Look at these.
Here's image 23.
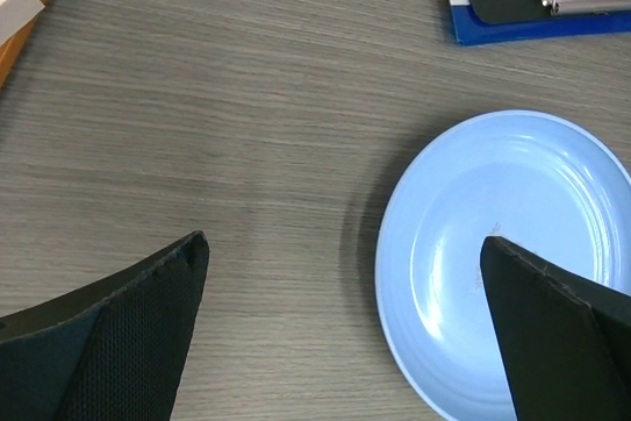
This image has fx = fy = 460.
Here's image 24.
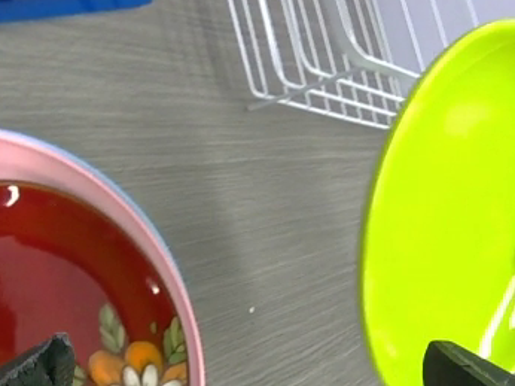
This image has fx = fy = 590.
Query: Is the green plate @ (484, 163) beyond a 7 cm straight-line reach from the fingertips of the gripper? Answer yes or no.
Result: Yes.
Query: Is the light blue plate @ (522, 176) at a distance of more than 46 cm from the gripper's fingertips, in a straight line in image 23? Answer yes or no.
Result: No.
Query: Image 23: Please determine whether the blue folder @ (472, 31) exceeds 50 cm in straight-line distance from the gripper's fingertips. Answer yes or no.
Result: No.
